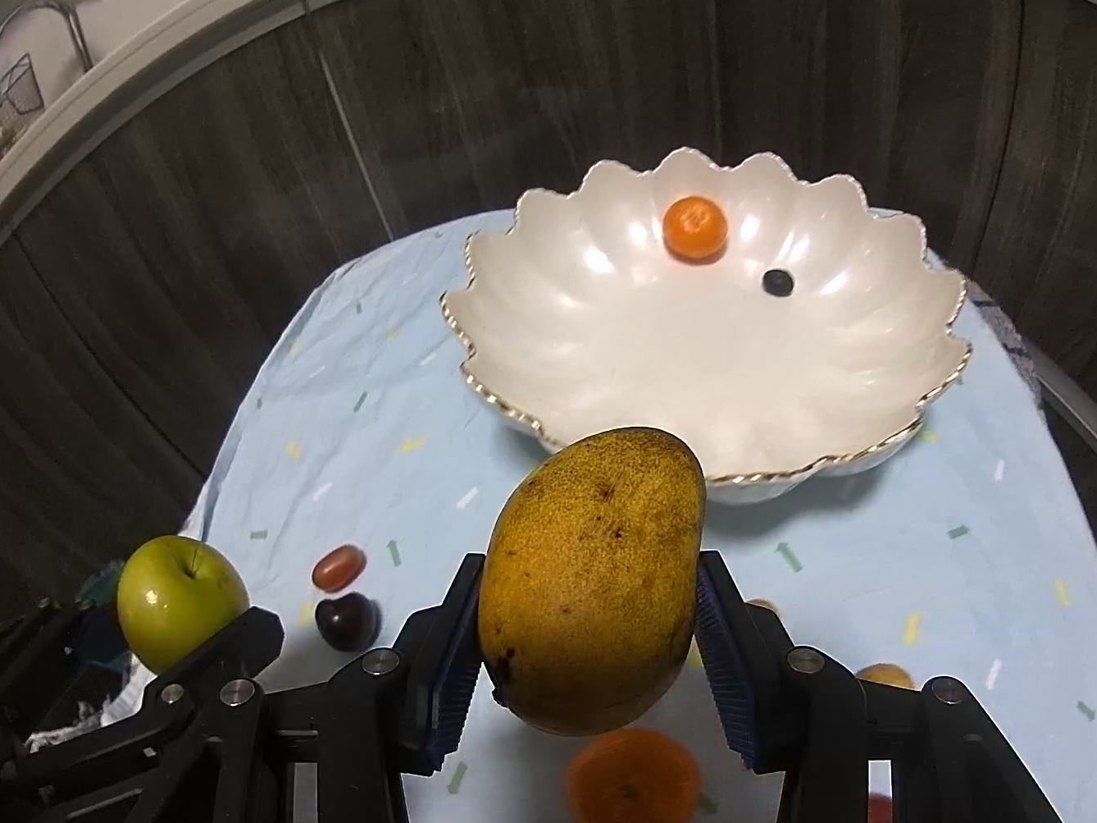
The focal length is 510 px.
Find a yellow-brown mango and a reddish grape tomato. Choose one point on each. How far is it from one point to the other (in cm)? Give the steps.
Yellow-brown mango: pixel (592, 581), depth ~ 9.4 cm
Reddish grape tomato: pixel (339, 569), depth ~ 22.7 cm
Offset in the image plane ~ 13.4 cm
Depth offset = 22.7 - 9.4 = 13.3 cm
Distance = sqrt(offset in the image plane**2 + depth offset**2) = sqrt(13.4**2 + 13.3**2) = 18.9 cm
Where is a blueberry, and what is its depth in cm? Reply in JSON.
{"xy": [778, 281], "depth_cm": 30.6}
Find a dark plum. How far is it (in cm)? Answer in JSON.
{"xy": [348, 622], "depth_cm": 20.1}
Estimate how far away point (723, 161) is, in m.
0.614
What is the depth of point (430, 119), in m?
0.429
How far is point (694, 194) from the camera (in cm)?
34.1
